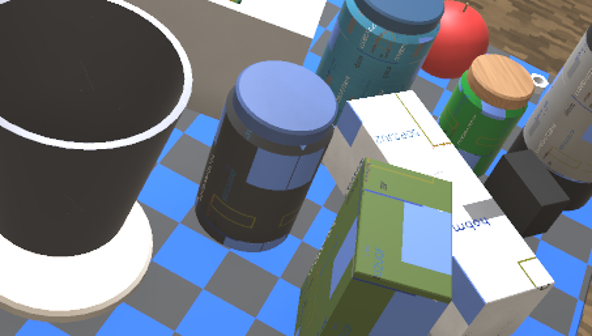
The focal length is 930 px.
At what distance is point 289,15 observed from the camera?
3.149ft

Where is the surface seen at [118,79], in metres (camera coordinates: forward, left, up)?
(0.380, 0.073, 0.037)

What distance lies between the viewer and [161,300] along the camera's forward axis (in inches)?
26.94

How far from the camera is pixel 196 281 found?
2.312 ft

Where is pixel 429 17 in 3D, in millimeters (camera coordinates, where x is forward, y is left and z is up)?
(787, -111, 126)

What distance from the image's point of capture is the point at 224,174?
685 mm

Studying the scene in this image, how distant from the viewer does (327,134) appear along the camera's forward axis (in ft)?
2.188

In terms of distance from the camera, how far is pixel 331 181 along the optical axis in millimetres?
819

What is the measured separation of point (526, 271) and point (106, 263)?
31.4cm

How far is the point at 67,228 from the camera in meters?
0.350

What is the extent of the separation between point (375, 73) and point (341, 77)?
0.034 m

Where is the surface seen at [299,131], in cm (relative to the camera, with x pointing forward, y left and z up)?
(64.2, -0.3, 2.5)

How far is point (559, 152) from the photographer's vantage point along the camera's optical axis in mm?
833

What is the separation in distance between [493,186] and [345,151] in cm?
15.1

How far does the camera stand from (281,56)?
2.520 ft
